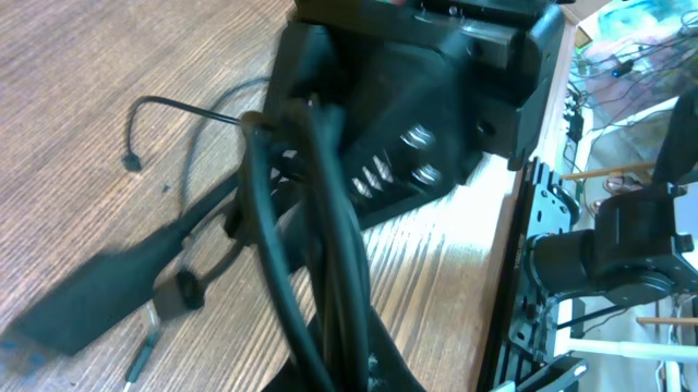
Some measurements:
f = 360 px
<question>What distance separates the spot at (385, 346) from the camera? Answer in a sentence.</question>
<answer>The camera sees the spot at (385, 346) at a depth of 69 millimetres.</answer>
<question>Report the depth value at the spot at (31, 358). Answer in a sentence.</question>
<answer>The spot at (31, 358) lies at roughly 204 millimetres from the camera.</answer>
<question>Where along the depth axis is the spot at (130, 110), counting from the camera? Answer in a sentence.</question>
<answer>From the viewpoint of this photo, the spot at (130, 110) is 265 millimetres away.</answer>
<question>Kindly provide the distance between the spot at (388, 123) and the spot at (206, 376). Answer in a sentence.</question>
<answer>The spot at (206, 376) lies at a distance from the spot at (388, 123) of about 228 millimetres.</answer>
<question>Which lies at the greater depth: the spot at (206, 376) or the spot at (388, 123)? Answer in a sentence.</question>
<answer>Comparing the spot at (206, 376) with the spot at (388, 123), the object at greater depth is the spot at (206, 376).</answer>
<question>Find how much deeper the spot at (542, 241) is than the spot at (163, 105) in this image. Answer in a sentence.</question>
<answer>Subtracting the depth of the spot at (163, 105) from that of the spot at (542, 241) gives 101 millimetres.</answer>
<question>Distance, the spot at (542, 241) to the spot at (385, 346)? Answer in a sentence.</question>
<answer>The direct distance between the spot at (542, 241) and the spot at (385, 346) works out to 369 millimetres.</answer>
